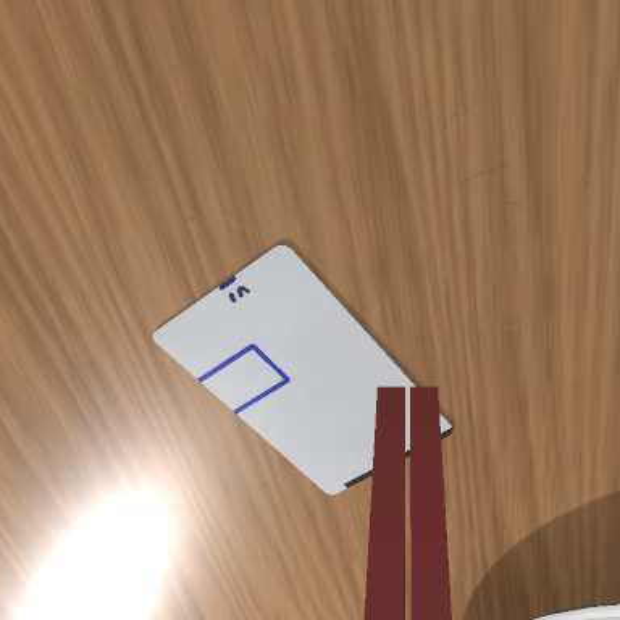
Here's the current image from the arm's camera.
Find: distance between gripper tips and the card. (in centimetres) Answer: Measured at the fingertips, my distance to the card is 7.2 cm.
Please estimate the fingertips' distance from pixel [522, 459]. (in centimetres) Answer: Measured from the fingertips, pixel [522, 459] is 9.9 cm away.
can u tell if pixel [591, 347] is left or right of gripper Answer: Compared with the jaws, pixel [591, 347] is off to the right.
Please report the distance between the fingertips and pixel [18, 357]. (in centimetres) Answer: Measured at the fingertips, my distance to pixel [18, 357] is 13.5 cm.
Moving forward 2.3 cm along where it's aimed, does the hand stay short of pixel [591, 347]? Write 1 for yes and 0 for no. Answer: 1
